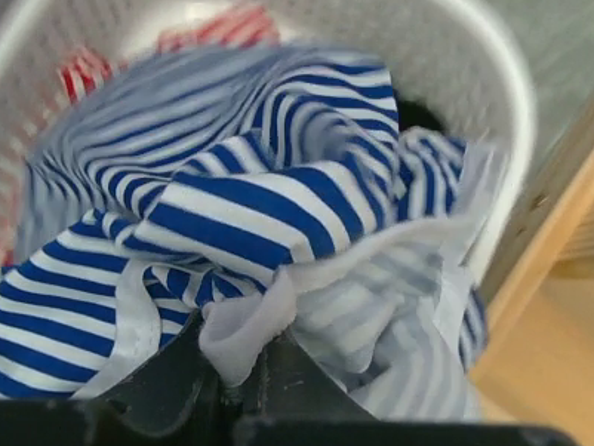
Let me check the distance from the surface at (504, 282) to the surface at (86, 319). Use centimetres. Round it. Around 23 centimetres
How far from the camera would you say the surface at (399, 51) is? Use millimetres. Around 327 millimetres
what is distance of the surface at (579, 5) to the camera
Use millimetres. Around 400 millimetres
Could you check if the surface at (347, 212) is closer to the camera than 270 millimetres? Yes
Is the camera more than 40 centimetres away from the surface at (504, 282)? No
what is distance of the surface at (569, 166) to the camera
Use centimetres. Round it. Around 34 centimetres
